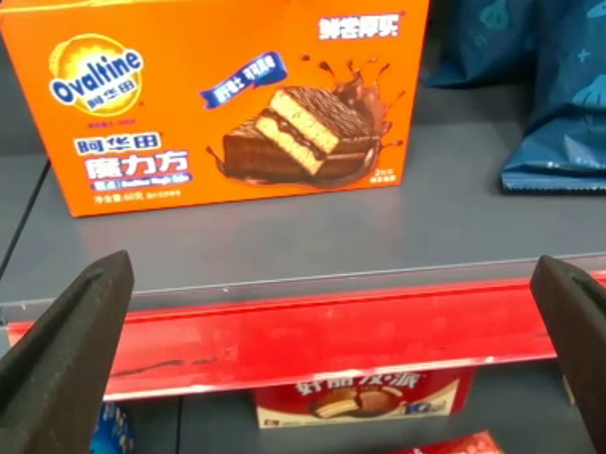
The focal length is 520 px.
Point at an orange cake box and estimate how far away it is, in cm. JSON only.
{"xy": [211, 101], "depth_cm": 27.6}
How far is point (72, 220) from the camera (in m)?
0.304
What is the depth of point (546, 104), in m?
0.318
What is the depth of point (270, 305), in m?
0.261
